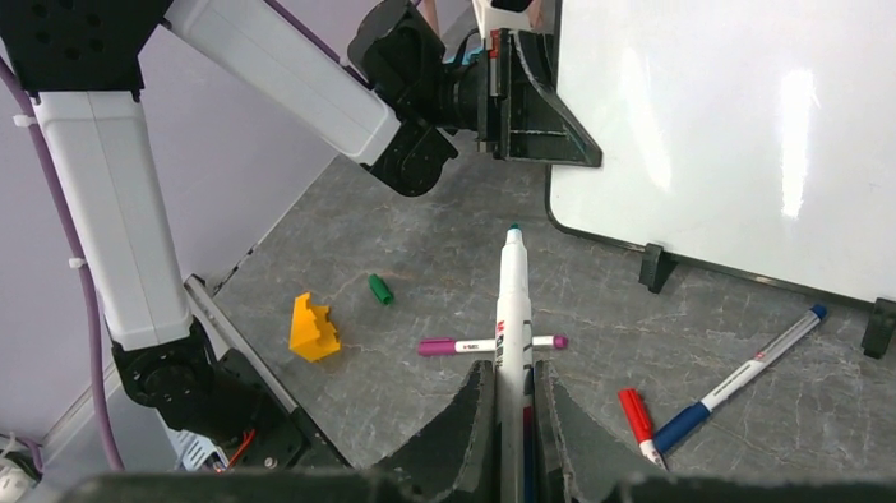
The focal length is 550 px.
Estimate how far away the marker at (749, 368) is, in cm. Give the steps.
Physical size ≈ 14.1 cm
Endpoints: (656, 446), (823, 308)
Apparent size = √((823 - 656)² + (446 - 308)²) = 217 px
Depth = focal length · physical size / apparent size = 550 · 14.1 / 217 = 35.7 cm
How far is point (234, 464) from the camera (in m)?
0.524
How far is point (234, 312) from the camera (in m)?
0.675
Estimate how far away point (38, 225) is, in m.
0.628
